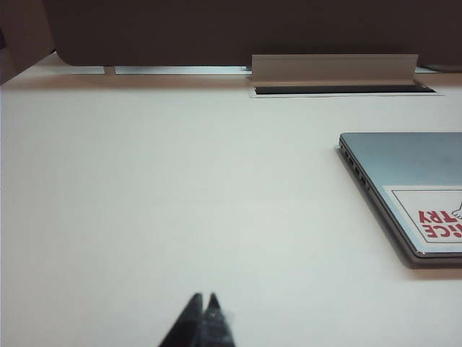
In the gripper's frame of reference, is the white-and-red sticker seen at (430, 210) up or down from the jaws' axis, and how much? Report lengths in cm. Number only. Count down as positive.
10.6
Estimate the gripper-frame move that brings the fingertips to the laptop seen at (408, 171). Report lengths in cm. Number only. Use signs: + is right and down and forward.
20.3, 10.1, 27.0
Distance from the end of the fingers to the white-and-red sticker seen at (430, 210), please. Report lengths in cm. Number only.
29.9
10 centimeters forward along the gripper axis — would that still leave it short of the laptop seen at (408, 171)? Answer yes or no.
Yes
